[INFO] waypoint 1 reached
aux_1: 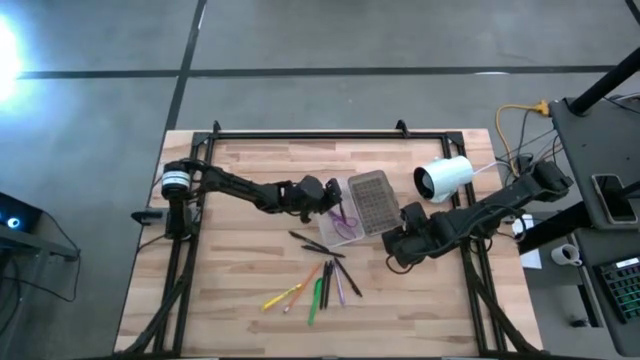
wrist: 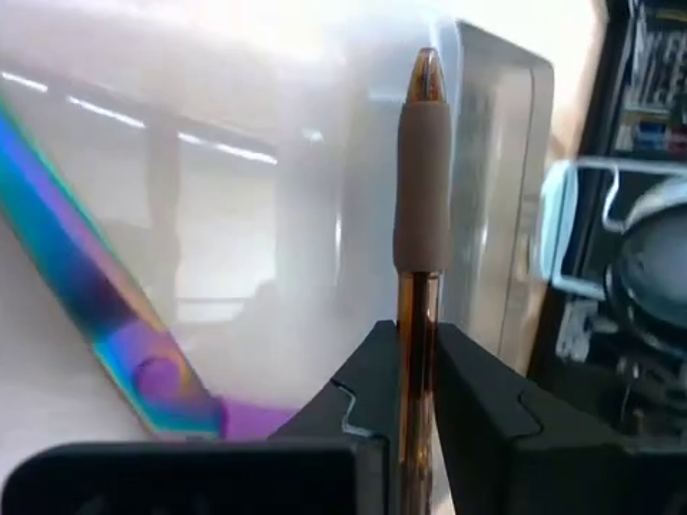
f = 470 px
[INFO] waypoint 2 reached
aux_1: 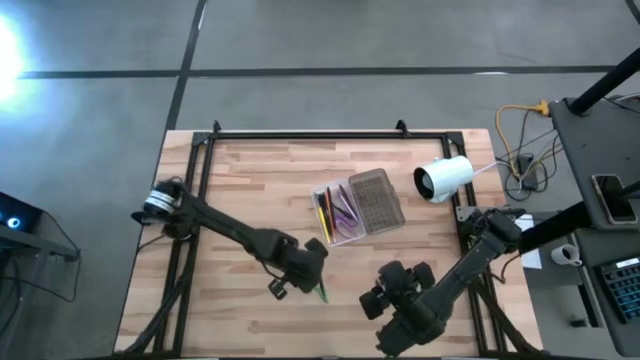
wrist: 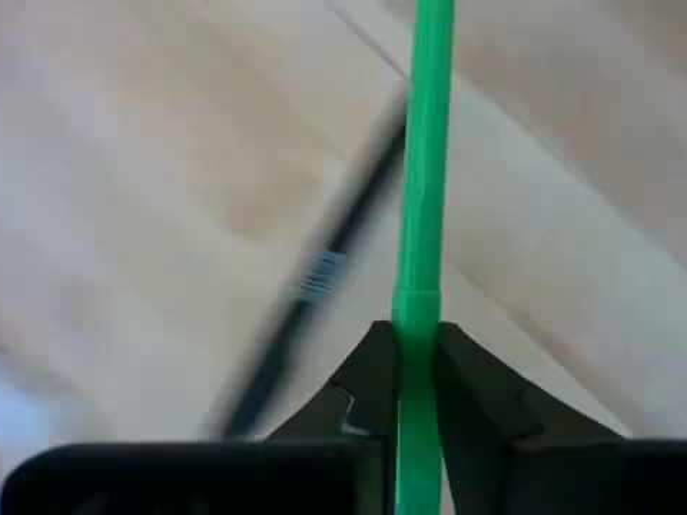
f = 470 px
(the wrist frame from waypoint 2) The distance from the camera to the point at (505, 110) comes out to 133 mm.
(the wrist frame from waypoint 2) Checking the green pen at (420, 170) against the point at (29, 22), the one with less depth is the green pen at (420, 170).
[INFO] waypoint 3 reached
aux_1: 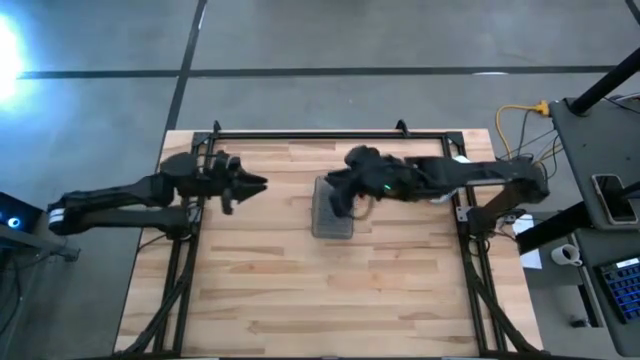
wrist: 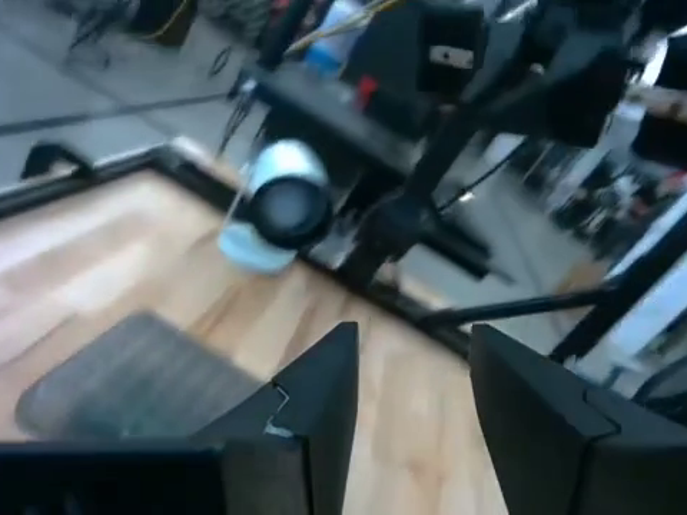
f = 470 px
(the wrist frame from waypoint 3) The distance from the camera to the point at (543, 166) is 4674 mm.
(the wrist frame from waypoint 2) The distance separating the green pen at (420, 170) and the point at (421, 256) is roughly 18 mm.
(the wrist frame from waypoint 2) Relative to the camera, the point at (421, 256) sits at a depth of 94 mm.
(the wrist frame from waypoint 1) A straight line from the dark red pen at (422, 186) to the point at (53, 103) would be 72 mm long.
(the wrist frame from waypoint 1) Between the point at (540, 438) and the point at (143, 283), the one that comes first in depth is the point at (540, 438).
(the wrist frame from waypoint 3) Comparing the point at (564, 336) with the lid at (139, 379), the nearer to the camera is the lid at (139, 379).
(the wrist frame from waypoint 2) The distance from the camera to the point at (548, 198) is 131 mm.
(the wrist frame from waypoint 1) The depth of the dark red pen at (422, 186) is 92 mm.
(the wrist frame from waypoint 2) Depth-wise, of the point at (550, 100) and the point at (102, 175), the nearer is the point at (550, 100).
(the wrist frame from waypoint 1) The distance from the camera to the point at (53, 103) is 91 mm.
